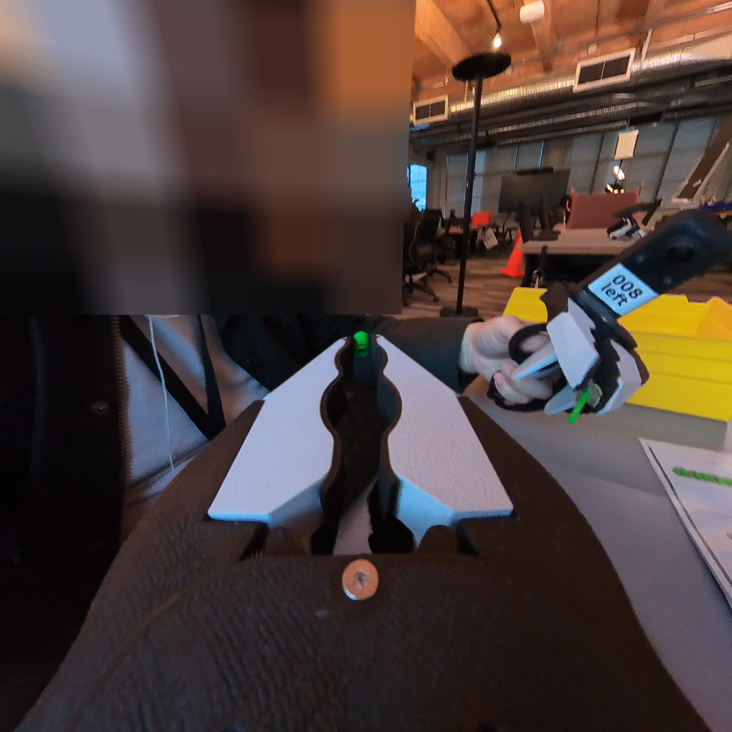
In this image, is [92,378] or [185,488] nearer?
[185,488]

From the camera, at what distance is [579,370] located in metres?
0.170

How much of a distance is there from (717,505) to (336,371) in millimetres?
365

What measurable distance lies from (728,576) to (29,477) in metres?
0.494

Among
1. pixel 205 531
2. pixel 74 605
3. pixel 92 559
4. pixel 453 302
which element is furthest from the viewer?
pixel 453 302

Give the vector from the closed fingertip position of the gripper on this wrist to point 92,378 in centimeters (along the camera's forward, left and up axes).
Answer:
(10.1, 22.5, -2.4)

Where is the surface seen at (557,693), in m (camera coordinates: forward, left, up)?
(0.039, -0.024, -0.042)

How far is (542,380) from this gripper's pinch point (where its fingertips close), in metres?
0.191

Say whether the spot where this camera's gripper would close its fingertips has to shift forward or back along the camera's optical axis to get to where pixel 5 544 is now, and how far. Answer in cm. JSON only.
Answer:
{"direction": "forward", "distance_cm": 6.3}

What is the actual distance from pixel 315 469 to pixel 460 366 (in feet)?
1.033

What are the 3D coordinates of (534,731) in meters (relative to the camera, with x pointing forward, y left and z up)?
(0.037, -0.020, -0.044)

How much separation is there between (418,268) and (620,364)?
3545mm

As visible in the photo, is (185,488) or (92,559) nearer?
(185,488)

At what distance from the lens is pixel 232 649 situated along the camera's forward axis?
43 mm

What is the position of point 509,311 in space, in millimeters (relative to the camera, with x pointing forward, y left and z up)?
(611, -285, 108)

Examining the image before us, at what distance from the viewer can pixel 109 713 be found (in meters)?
0.038

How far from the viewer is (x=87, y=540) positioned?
0.252 m

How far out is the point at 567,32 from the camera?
459.5cm

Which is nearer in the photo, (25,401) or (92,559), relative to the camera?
(25,401)

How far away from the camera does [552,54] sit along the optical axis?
184.35 inches

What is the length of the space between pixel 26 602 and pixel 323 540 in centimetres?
19.0

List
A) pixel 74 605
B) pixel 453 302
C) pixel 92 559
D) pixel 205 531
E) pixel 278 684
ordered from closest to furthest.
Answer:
pixel 278 684 → pixel 205 531 → pixel 74 605 → pixel 92 559 → pixel 453 302

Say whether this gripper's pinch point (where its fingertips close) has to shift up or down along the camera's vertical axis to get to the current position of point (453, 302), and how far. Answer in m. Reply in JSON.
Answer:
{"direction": "up", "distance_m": 0.741}

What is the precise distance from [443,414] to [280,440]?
0.046 metres

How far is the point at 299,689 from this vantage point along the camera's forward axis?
0.130 feet

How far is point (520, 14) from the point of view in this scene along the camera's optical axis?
3.644 metres

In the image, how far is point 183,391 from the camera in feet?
1.008
